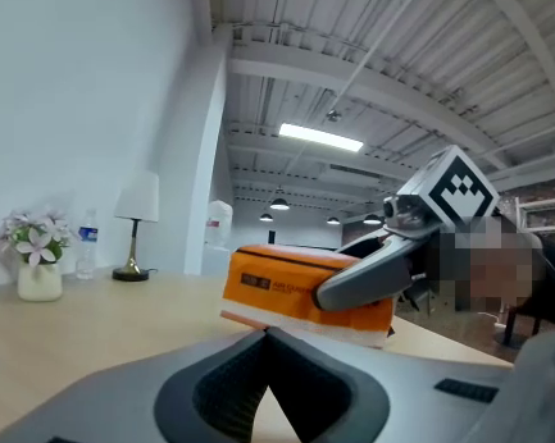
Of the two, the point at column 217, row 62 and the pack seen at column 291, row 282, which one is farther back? point at column 217, row 62
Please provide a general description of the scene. A gripper holds an orange package above a light wooden table in a large room with an exposed white ceiling. A lamp, a water bottle and a vase of flowers stand along the left side of the table. The tips of another gripper are visible in the foreground.
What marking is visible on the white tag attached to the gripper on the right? A black diamond with a white pixelated pattern
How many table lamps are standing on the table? One
